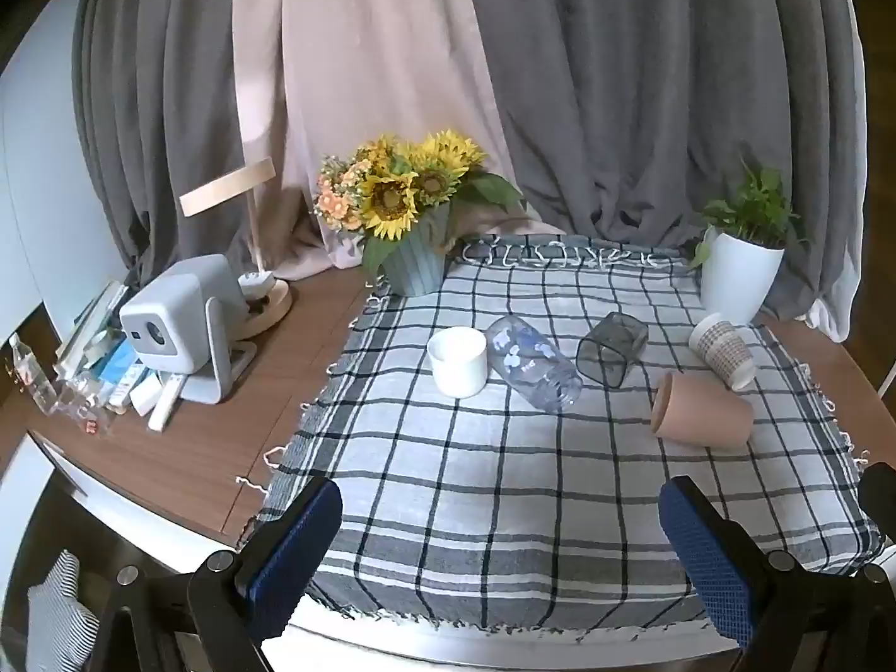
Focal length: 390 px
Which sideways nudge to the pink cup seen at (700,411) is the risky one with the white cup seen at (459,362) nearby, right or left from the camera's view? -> Left
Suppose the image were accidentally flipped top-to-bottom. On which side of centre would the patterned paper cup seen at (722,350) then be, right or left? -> Right
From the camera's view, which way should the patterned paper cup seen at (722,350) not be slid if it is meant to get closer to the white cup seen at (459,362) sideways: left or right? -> Right
